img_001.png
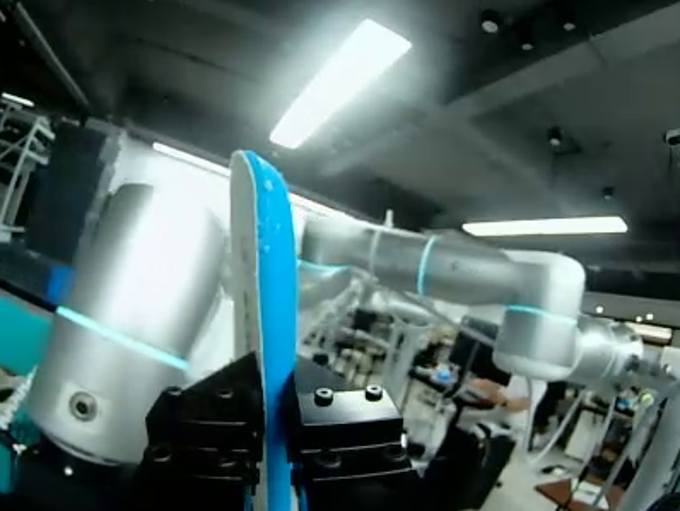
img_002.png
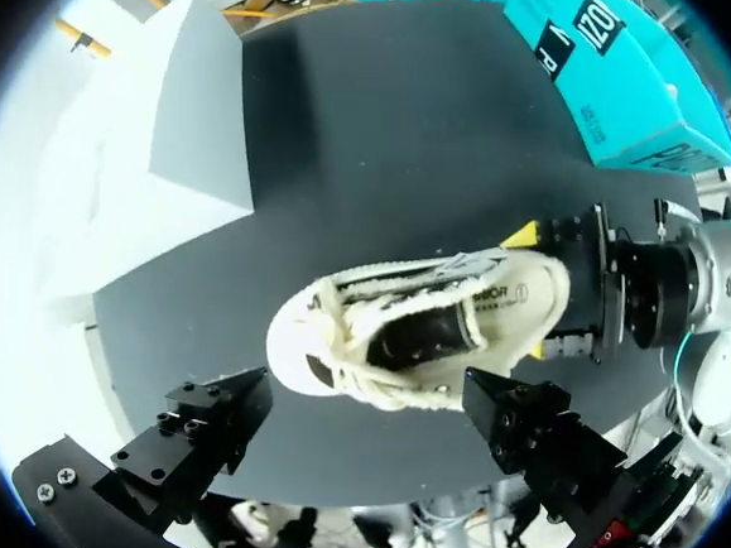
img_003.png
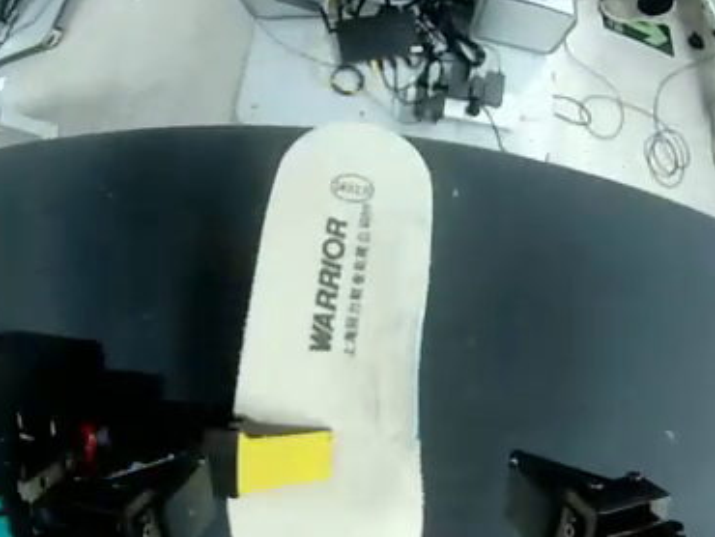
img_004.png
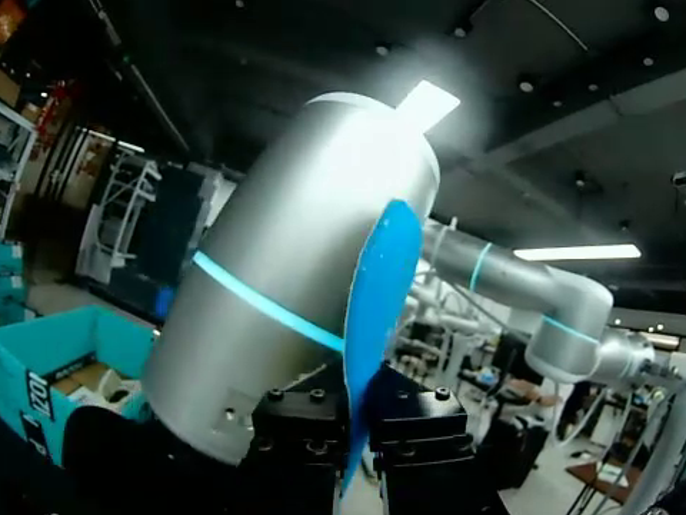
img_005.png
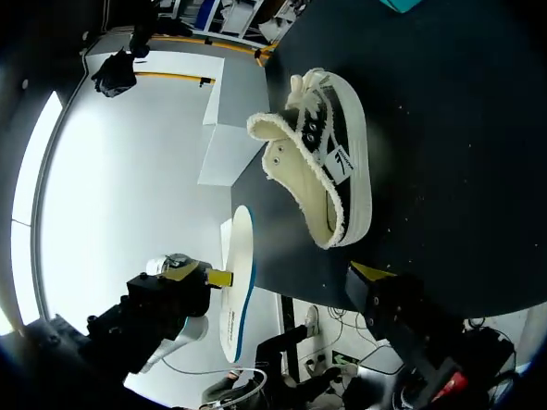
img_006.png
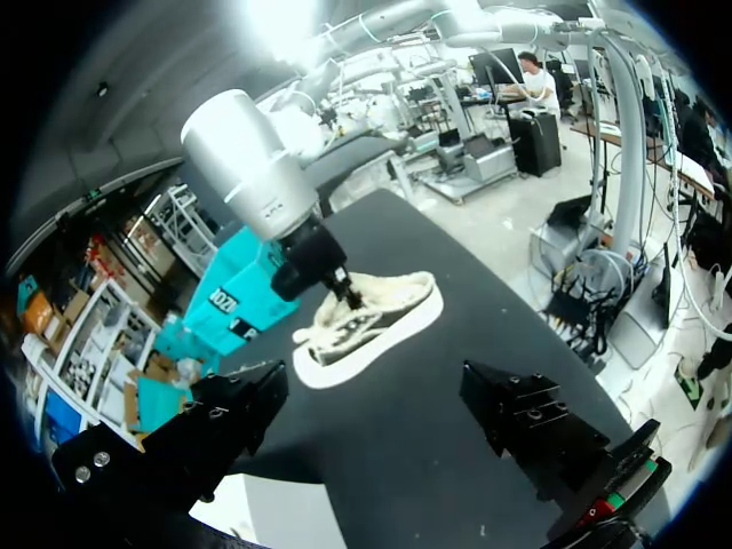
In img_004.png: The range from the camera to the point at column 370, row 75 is 2.31 metres.
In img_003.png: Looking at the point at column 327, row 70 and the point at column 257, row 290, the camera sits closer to the point at column 257, row 290.
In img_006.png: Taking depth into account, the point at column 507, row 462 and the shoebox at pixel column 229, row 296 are 0.58 metres apart.
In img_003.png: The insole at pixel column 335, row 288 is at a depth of 0.16 metres.
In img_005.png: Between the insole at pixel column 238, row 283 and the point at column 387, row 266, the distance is 0.19 metres.
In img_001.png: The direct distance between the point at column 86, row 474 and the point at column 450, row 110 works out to 2.96 metres.
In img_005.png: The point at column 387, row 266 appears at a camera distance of 0.19 metres.
